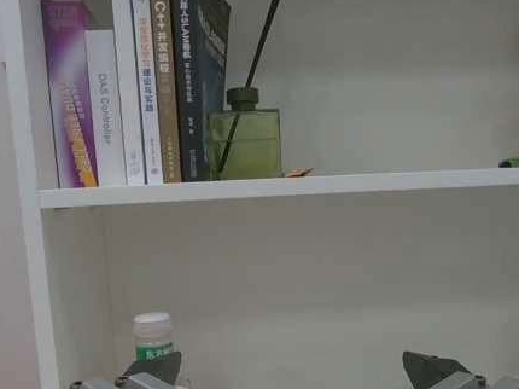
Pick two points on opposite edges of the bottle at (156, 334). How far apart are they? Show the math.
Real size ≈ 4.0 cm
Opposite edges: (135, 337), (172, 333)
Size in the image = sqrt((172 - 135)^2 + (337 - 333)^2) = 37 px
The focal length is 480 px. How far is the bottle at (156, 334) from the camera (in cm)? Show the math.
Depth = focal length * real size / size in the image = 480 * 4.0 / 37 = 51.9 cm
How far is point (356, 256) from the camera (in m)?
0.756
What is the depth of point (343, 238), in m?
0.751
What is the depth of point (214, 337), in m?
0.750
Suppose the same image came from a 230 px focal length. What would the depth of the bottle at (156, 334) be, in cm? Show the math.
Depth = focal length * real size / size in the image = 230 * 4.0 / 37 = 24.9 cm
